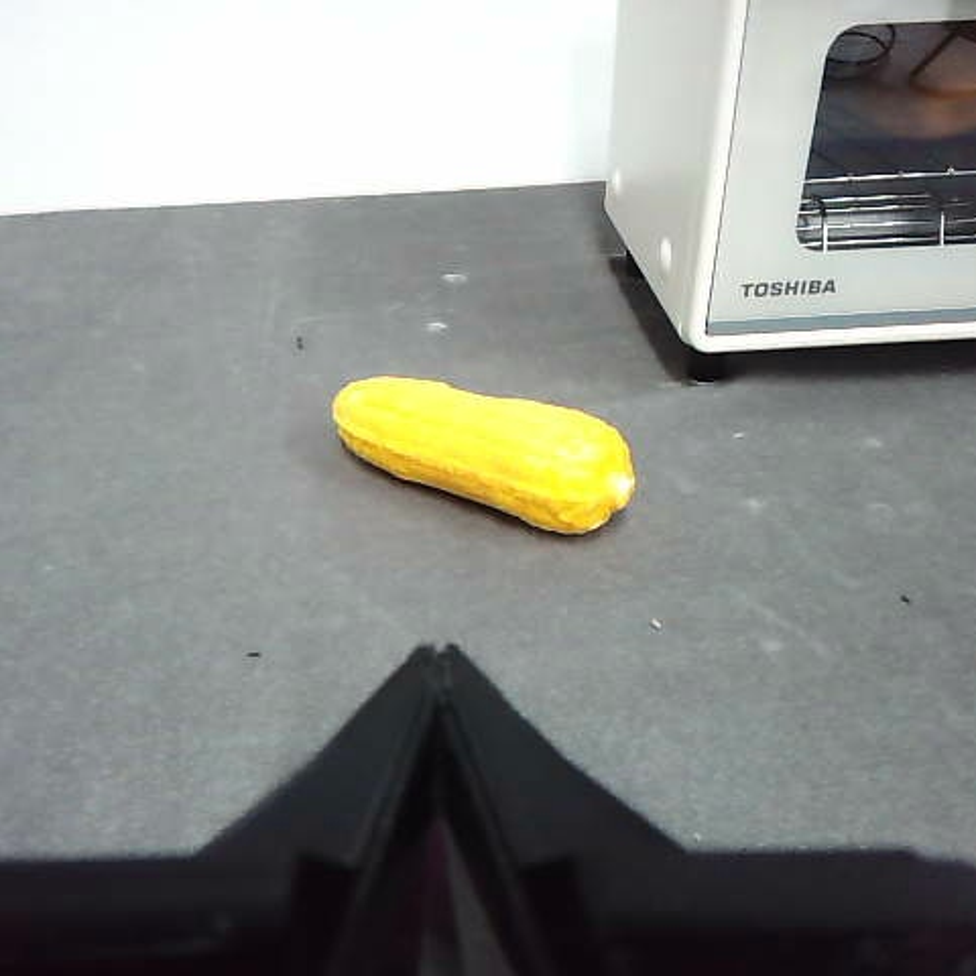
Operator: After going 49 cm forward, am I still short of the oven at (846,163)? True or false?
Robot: False.
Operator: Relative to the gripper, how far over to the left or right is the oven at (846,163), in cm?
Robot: right 16.5
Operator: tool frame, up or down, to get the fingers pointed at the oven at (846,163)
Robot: up
